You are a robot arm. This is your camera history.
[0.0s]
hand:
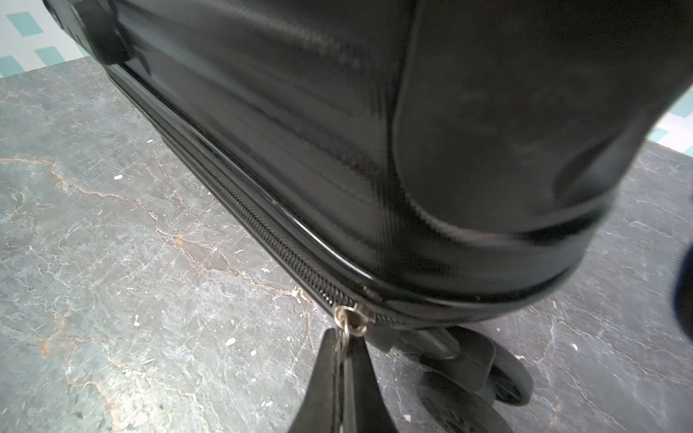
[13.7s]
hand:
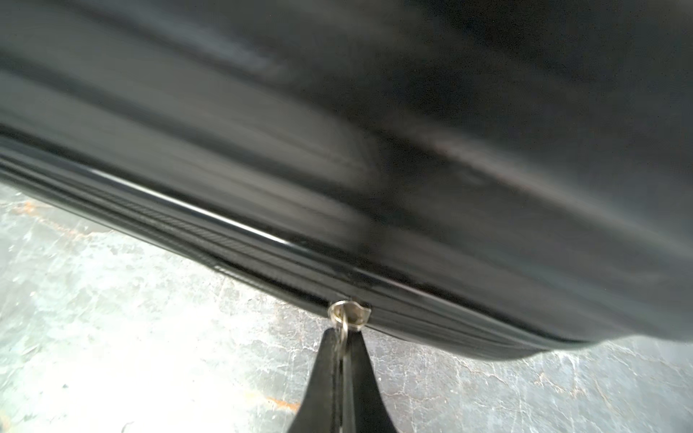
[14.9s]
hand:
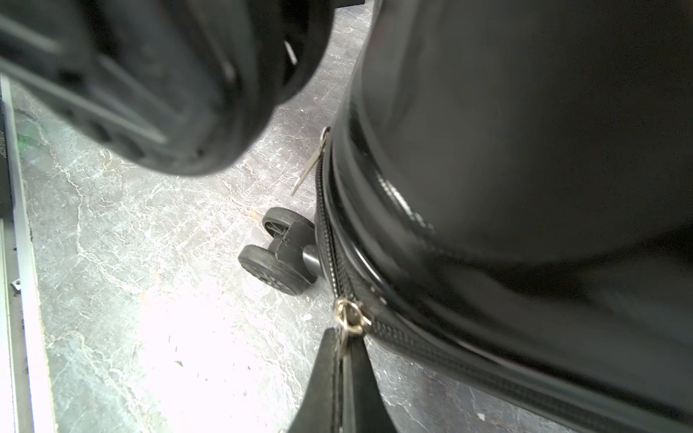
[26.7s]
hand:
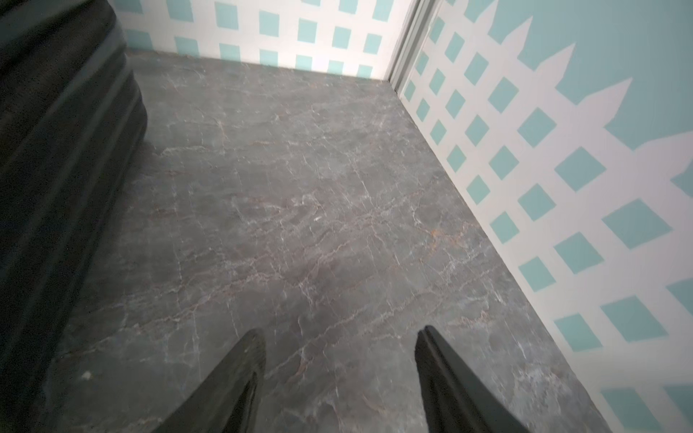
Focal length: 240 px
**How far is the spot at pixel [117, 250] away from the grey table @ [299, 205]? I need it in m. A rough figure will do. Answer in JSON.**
{"result_m": 0.14}

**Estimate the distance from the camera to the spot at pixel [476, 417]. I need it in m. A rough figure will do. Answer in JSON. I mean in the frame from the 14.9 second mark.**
{"result_m": 0.16}

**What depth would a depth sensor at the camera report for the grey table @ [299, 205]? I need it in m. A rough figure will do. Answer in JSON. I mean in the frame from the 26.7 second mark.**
{"result_m": 0.24}

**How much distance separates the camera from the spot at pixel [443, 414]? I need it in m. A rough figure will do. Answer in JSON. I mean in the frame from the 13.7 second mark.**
{"result_m": 0.18}

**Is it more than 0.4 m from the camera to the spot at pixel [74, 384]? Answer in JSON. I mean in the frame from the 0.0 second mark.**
{"result": false}

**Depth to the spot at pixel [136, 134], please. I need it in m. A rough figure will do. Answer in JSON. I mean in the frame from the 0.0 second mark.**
{"result_m": 0.32}

